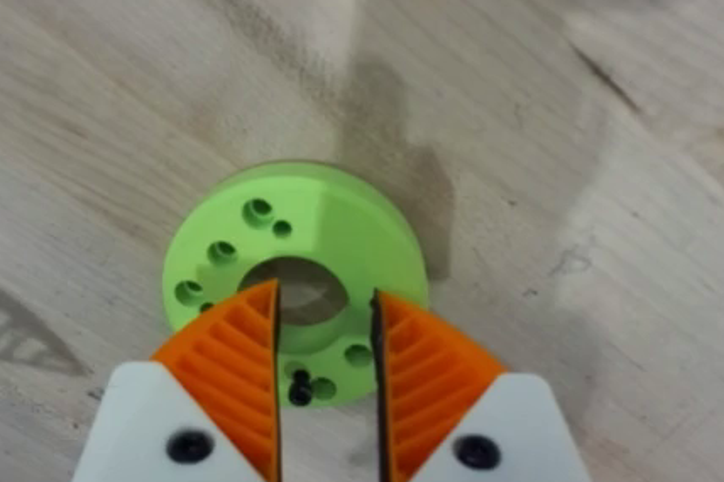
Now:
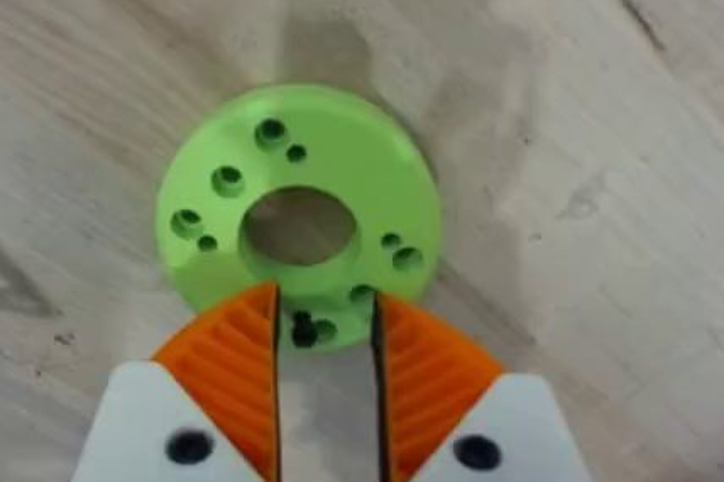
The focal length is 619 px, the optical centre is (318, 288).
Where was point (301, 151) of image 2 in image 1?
[287, 225]
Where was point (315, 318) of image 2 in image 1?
[314, 377]
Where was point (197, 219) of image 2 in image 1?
[199, 288]
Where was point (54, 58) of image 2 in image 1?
[73, 151]
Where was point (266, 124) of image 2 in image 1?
[255, 202]
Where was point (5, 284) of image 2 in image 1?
[43, 347]
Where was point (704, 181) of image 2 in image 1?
[701, 234]
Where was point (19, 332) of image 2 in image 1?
[57, 389]
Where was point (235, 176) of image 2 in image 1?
[231, 249]
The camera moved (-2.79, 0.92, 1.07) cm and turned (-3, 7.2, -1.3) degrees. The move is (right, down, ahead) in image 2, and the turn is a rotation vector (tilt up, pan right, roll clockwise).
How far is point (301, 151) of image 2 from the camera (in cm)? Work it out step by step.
Same point in image 1: (287, 225)
Lens distortion: small
Corrected for the turn = (287, 225) rotated by (3, -7.2, 1.3) degrees = (209, 189)
Parallax in x = 209 − 301 = -92 px
Pixels from centre = 209 − 318 = -109 px
Depth = (focal length × move right − pixels from centre × move ahead) ÷ parallax = (619 × (-2.79) − (-109) × 1.07) ÷ (-92) = (-1727.01 − (-116.63)) ÷ (-92) = -1610.38 ÷ (-92) = 17.5 cm
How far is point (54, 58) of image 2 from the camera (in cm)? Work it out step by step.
Same point in image 1: (73, 151)
Lens distortion: small
Corrected for the turn = (73, 151) rotated by (3, -7.2, 1.3) degrees = (-23, 100)
Parallax in x = -23 − 54 = -77 px
Pixels from centre = -23 − 318 = -341 px
Depth = (focal length × move right − pixels from centre × move ahead) ÷ parallax = (619 × (-2.79) − (-341) × 1.07) ÷ (-77) = (-1727.01 − (-364.87)) ÷ (-77) = -1362.14 ÷ (-77) = 17.7 cm
